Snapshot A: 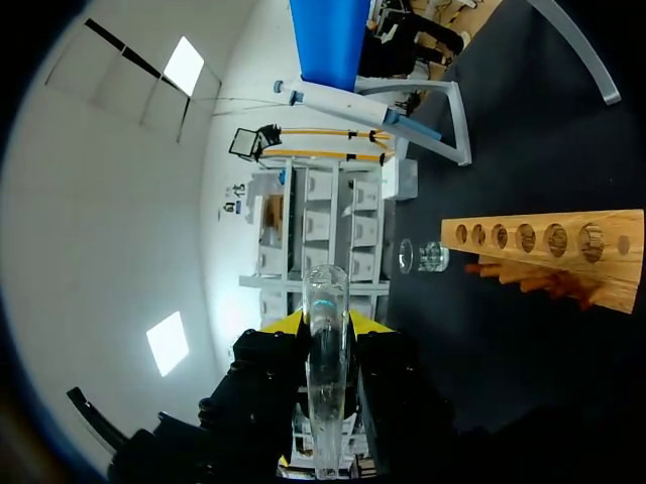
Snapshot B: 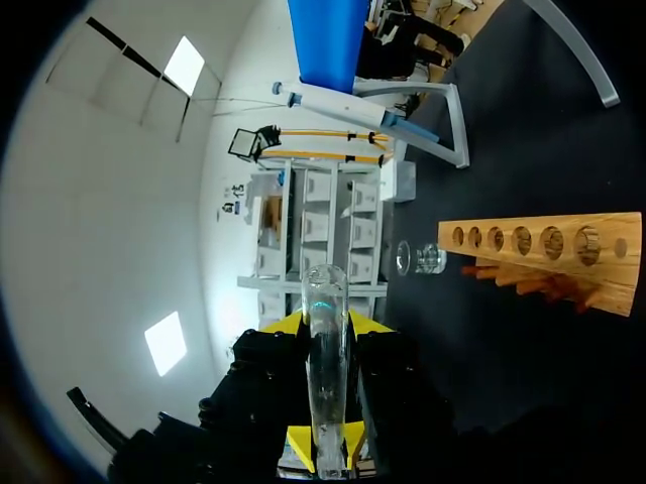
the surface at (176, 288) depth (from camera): 195cm.
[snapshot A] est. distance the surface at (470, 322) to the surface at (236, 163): 264cm.
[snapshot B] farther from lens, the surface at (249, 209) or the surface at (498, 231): The surface at (249, 209).
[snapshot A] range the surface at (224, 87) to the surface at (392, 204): 280cm.
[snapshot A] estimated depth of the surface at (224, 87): 224cm.
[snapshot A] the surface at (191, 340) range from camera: 209cm.
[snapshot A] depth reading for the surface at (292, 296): 215cm.
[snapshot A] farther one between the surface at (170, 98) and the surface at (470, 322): The surface at (170, 98).
